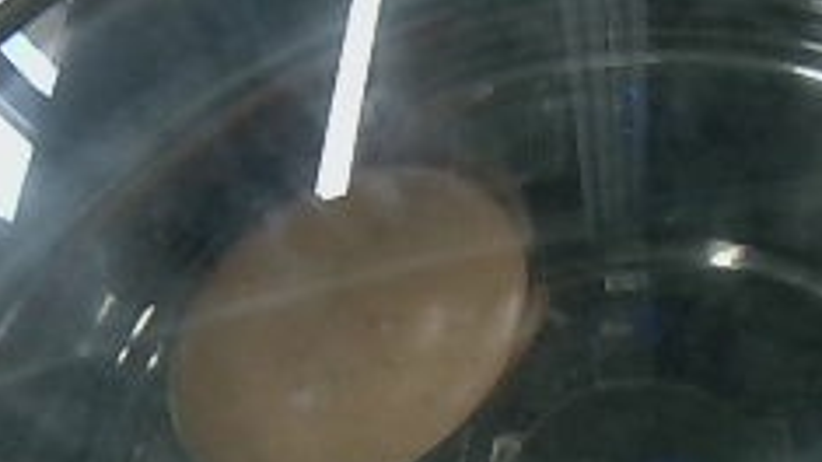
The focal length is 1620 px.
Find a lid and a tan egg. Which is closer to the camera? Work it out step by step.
Lid: pixel (753, 246), depth ≈ 25.7 cm
Tan egg: pixel (365, 316), depth ≈ 23.3 cm
Depths: 23.3 < 25.7
Answer: tan egg
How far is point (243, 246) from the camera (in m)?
0.222
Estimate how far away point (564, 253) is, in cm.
25.2
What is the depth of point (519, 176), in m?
0.236
